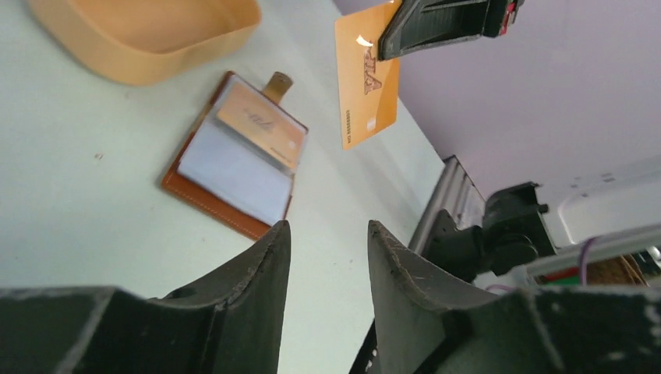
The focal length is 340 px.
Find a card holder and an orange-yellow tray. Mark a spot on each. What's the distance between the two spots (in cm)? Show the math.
Card holder: at (204, 195), depth ≈ 25.1 cm
Orange-yellow tray: at (141, 66), depth ≈ 23.3 cm
Offset in the image plane ≈ 9.8 cm
Depth offset = 25.1 - 23.3 = 1.8 cm
Total distance = sqrt(offset in the image plane^2 + depth offset^2) = sqrt(9.8^2 + 1.8^2) = 10.0 cm
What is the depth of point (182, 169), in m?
0.24
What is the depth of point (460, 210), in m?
0.61
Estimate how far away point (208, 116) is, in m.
0.29
